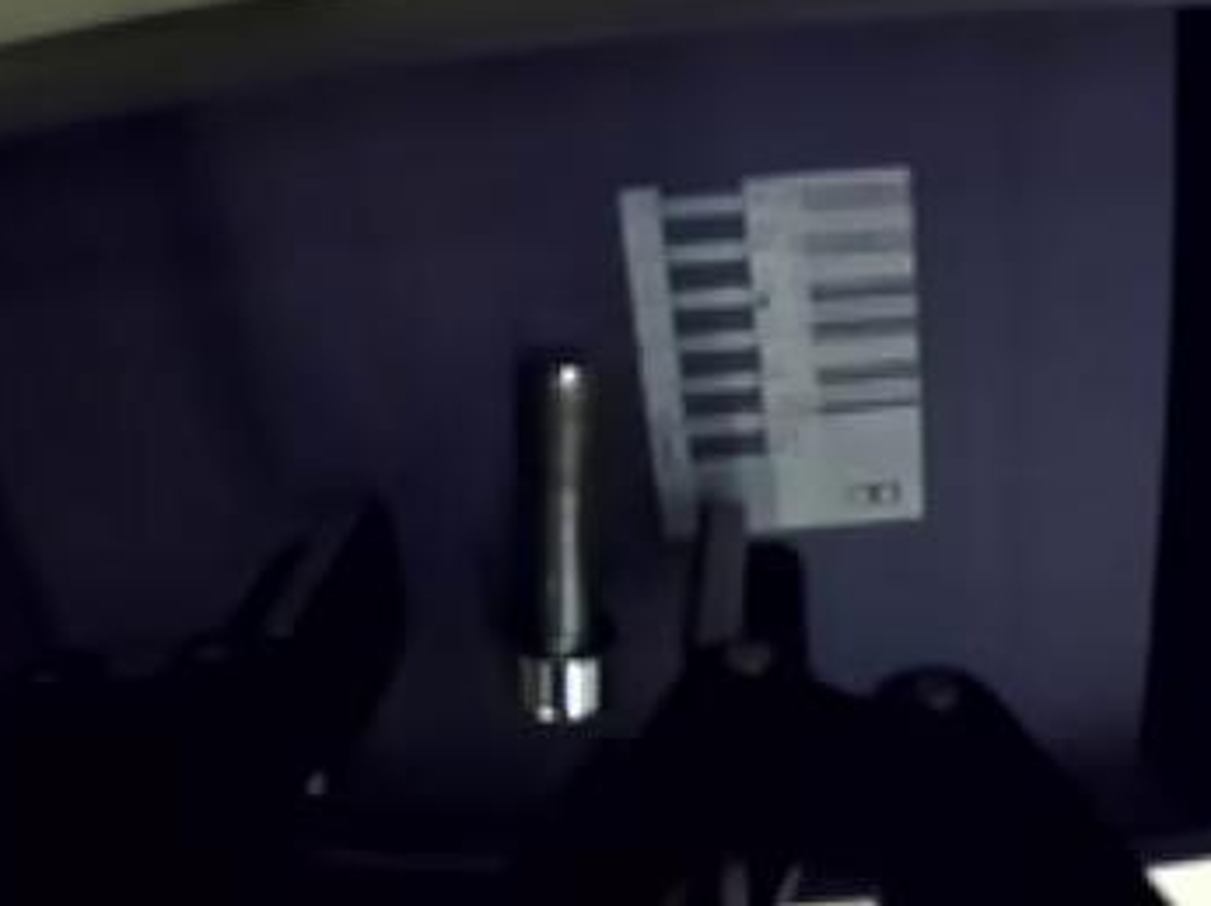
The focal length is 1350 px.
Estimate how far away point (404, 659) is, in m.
0.194
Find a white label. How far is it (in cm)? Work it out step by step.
Location: (768, 267)
Edge pixels: (643, 364), (919, 341)
Span in pixels = √((919 − 643)² + (364 − 341)²) = 277 px
True span ≈ 3.5 cm
Depth = focal length × true span ÷ span in pixels = 1350 × 3.5 ÷ 277 = 17.1 cm
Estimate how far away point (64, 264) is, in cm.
16.3
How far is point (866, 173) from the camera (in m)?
0.161
